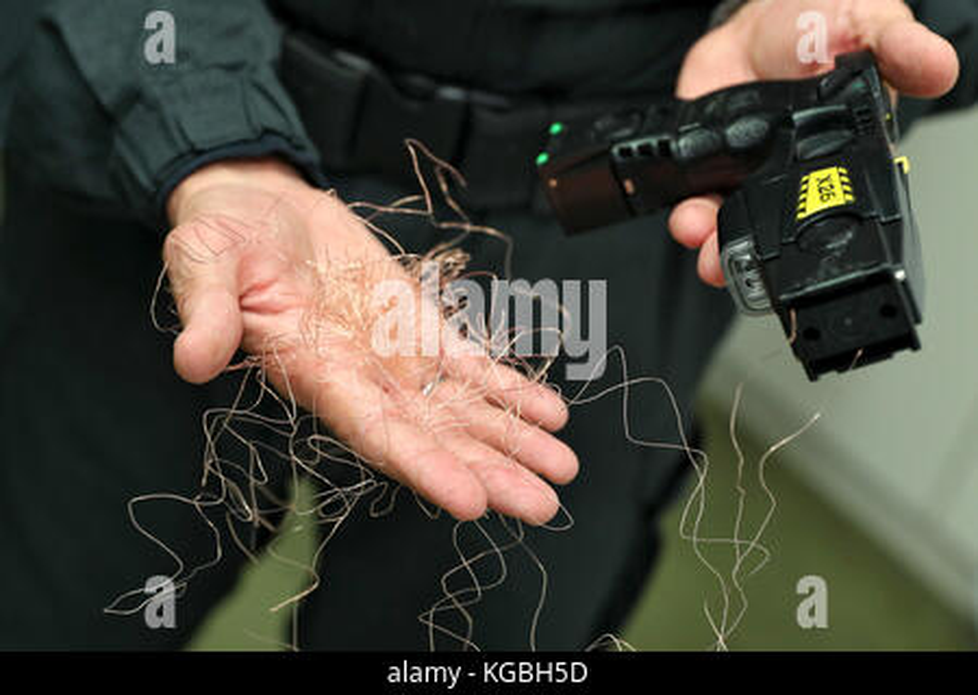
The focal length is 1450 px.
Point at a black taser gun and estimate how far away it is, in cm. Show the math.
Pixel: (772, 205)
Opposite edges: (550, 127), (920, 270)
Span in the image = sqrt((920 - 550)**2 + (270 - 127)**2) = 397 px
True span ~ 15.5 cm
Distance from the camera = focal length * true span / span in the image = 1450 * 15.5 / 397 = 56.6 cm
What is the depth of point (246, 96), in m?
0.639
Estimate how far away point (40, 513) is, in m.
0.769
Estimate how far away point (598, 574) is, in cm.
79.8
